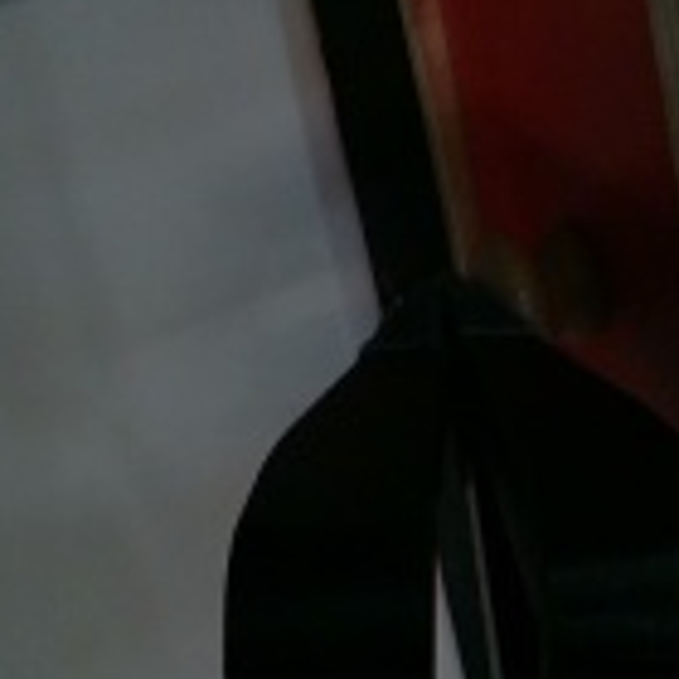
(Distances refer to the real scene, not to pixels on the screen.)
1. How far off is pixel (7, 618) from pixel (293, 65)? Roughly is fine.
about 11 centimeters
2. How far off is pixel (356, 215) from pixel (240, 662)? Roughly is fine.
about 12 centimeters
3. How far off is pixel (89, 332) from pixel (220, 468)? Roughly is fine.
about 4 centimeters
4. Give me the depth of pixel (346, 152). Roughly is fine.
about 18 centimeters
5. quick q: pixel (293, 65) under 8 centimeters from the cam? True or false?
false
